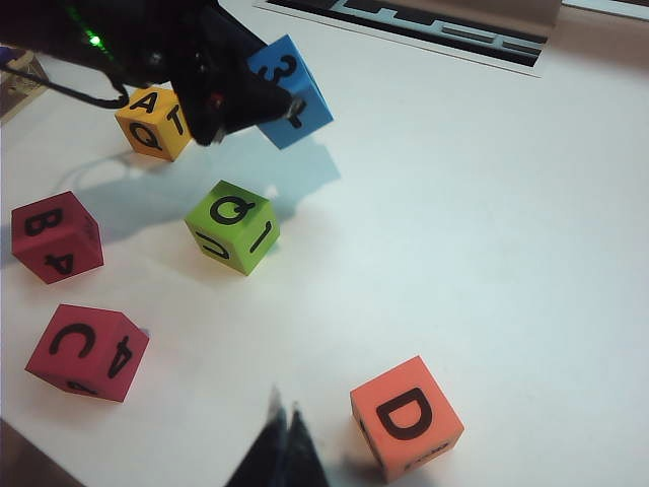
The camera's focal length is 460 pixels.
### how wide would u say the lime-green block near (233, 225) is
2.7 inches.

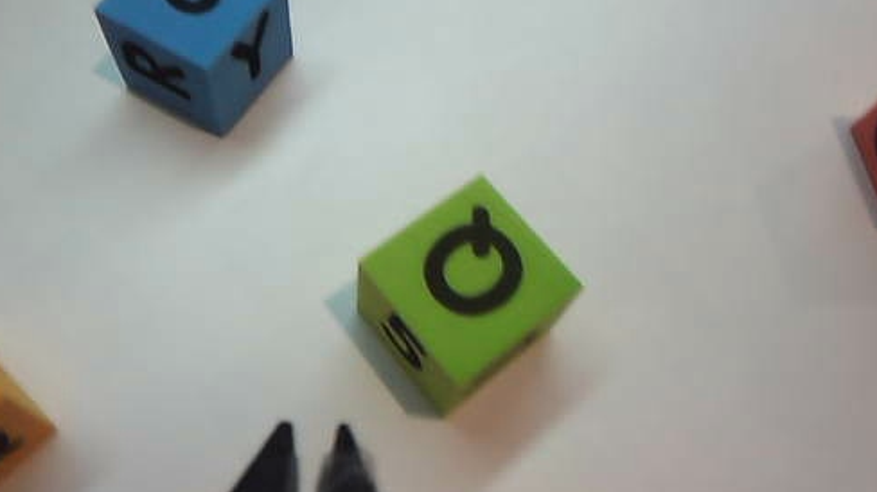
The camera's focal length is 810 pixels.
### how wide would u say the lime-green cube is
2.4 inches.

